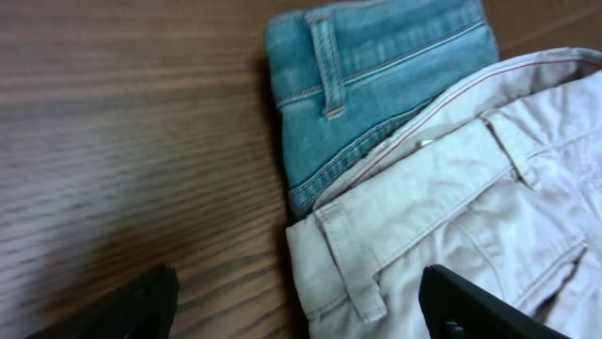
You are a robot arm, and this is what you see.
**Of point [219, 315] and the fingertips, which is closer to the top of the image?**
The fingertips.

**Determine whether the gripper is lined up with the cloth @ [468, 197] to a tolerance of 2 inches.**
Nope.

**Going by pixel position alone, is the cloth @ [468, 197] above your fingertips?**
Yep.

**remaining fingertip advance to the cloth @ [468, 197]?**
Around 2.8 inches.

